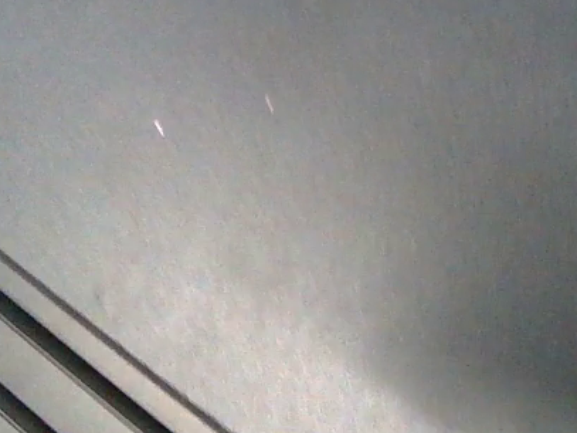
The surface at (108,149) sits 228 millimeters from the camera.
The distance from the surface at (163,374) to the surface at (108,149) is 83 millimeters.
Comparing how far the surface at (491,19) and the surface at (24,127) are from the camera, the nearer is the surface at (491,19).
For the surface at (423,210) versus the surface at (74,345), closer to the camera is the surface at (423,210).
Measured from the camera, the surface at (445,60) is 189 millimeters away.
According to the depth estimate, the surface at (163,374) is 214 millimeters from the camera.
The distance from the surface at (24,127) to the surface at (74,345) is 85 millimeters.
